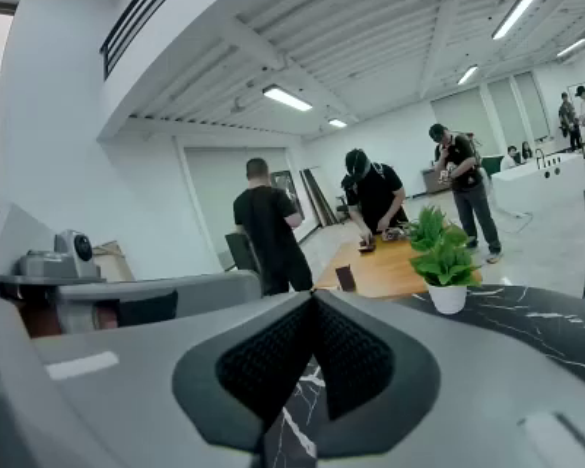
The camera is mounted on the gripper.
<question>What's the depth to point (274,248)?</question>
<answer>Seen from the camera, point (274,248) lies at a depth of 5.6 feet.</answer>
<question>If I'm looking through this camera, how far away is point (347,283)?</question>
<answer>The depth of point (347,283) is 4.2 feet.</answer>
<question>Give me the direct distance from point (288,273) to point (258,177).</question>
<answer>In the real scene, point (288,273) and point (258,177) are separated by 2.6 feet, point to point.</answer>
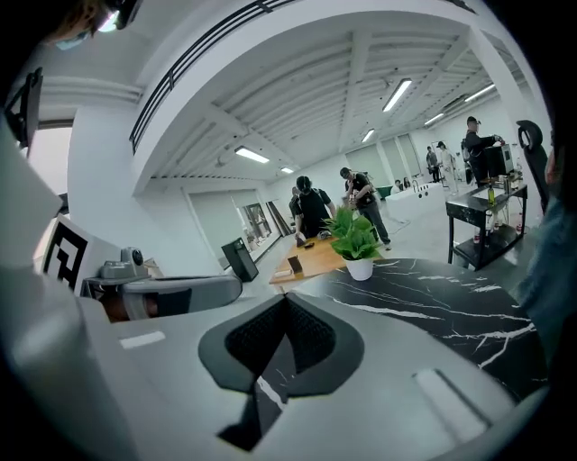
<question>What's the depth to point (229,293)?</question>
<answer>Seen from the camera, point (229,293) lies at a depth of 0.4 feet.</answer>
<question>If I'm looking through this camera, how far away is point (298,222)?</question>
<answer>The depth of point (298,222) is 6.4 feet.</answer>
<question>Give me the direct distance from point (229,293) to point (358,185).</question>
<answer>In the real scene, point (229,293) and point (358,185) are separated by 8.2 feet, point to point.</answer>
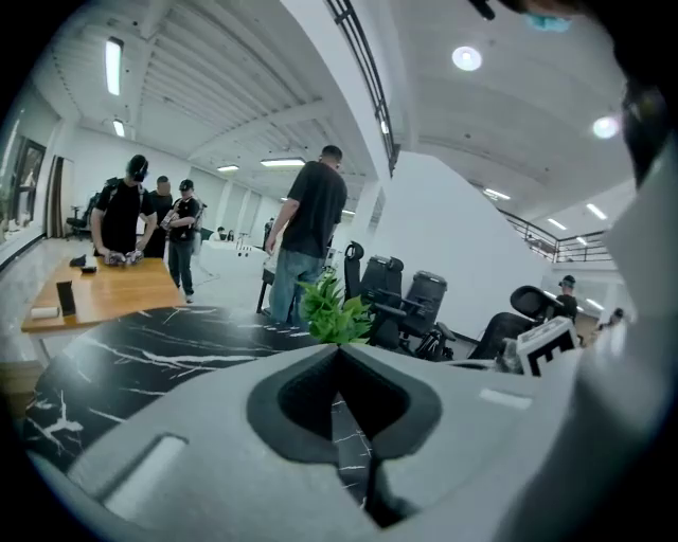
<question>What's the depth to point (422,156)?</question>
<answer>Seen from the camera, point (422,156) lies at a depth of 10.0 feet.</answer>
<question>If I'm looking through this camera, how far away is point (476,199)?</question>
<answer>The depth of point (476,199) is 8.9 feet.</answer>
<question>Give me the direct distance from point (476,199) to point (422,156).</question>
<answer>In the real scene, point (476,199) and point (422,156) are separated by 5.2 feet, point to point.</answer>
